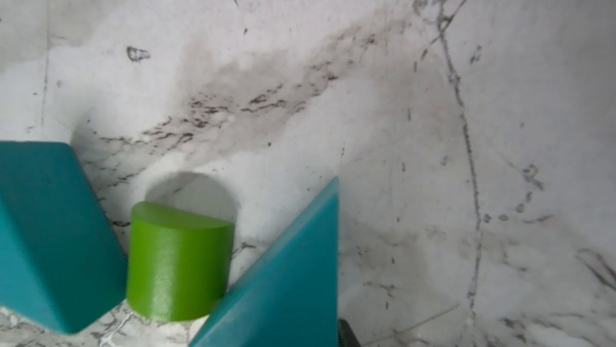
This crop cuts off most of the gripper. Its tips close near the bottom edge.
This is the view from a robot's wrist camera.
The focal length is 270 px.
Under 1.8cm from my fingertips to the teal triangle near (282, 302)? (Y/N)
N.

